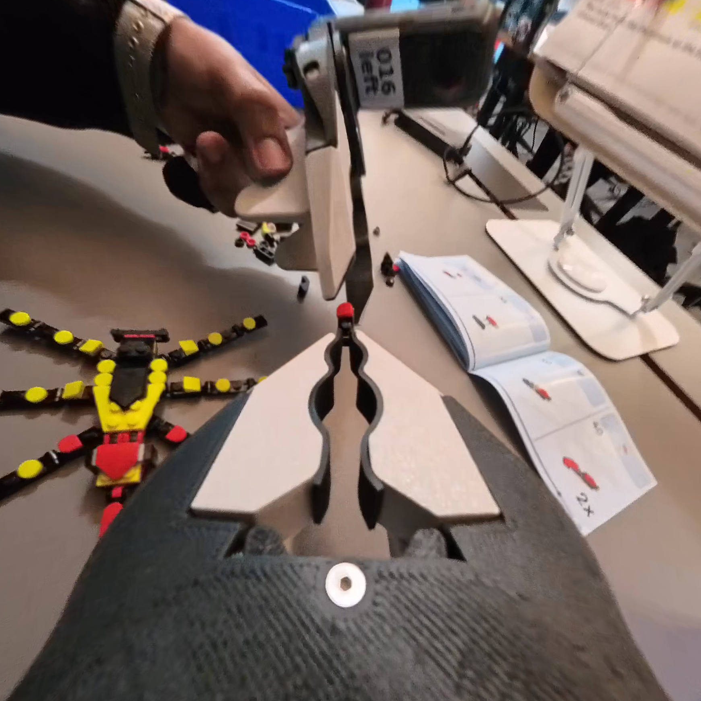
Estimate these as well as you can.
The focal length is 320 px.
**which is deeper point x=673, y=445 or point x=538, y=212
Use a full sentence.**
Of the pair point x=673, y=445 and point x=538, y=212, the one farther out is point x=538, y=212.

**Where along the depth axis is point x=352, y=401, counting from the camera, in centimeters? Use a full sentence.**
The estimated depth of point x=352, y=401 from the camera is 21.9 centimetres.

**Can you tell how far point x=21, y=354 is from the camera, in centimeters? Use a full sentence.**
From the lens, point x=21, y=354 is about 17.9 centimetres away.

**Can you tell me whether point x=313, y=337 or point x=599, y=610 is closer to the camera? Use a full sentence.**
Between point x=313, y=337 and point x=599, y=610, the one closer to the camera is point x=599, y=610.

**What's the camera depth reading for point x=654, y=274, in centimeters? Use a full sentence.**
The camera sees point x=654, y=274 at a depth of 172.4 centimetres.

